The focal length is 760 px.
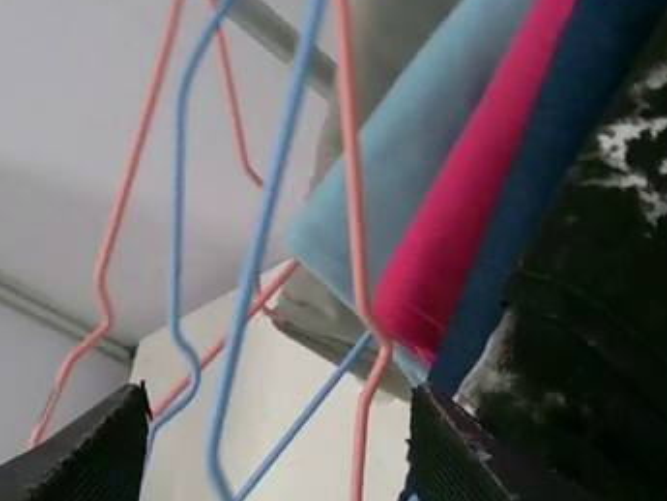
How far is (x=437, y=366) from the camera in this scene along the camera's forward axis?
274mm

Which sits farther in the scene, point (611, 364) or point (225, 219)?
point (225, 219)

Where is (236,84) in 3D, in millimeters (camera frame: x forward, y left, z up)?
(731, 93, 159)

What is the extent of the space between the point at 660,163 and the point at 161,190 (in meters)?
0.699

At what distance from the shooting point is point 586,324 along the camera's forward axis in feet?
0.710

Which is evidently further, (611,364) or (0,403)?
(0,403)

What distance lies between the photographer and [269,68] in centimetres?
71.5

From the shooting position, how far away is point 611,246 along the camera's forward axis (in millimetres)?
222

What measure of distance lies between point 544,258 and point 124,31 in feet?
1.864

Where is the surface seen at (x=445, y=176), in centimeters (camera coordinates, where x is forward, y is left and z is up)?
(31.0, -4.5, 2.9)

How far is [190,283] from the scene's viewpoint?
39.25 inches

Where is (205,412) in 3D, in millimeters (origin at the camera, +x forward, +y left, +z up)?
(858, 147, -187)

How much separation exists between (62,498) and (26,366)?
102.4 centimetres

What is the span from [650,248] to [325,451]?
50.1 centimetres

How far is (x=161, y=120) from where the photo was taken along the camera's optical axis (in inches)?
30.49

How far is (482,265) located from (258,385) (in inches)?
22.34

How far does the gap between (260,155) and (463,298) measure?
1.809ft

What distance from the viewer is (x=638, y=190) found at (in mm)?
225

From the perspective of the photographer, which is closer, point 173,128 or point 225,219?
point 173,128

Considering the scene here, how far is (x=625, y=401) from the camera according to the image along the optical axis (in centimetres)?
21.8

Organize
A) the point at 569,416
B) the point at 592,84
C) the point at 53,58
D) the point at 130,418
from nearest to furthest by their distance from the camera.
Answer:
1. the point at 130,418
2. the point at 569,416
3. the point at 592,84
4. the point at 53,58

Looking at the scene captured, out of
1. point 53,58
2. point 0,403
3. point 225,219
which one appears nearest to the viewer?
point 53,58

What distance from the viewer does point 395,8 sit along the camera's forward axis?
0.440m
